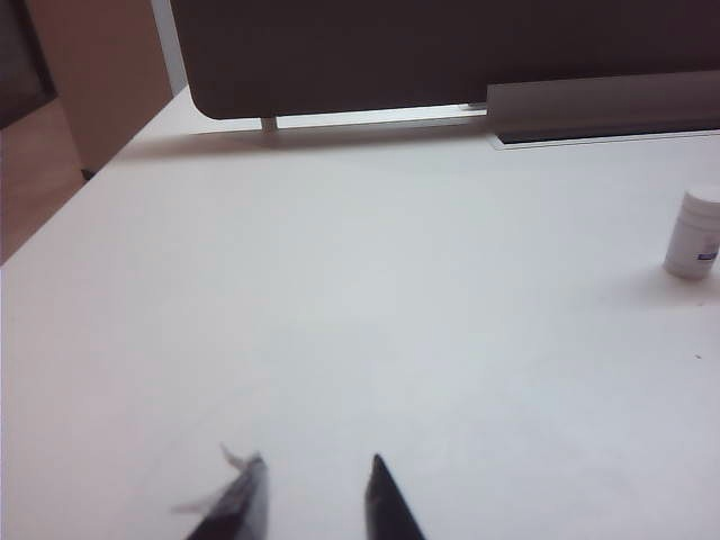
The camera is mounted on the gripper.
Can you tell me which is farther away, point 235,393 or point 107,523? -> Point 235,393 is the more distant one.
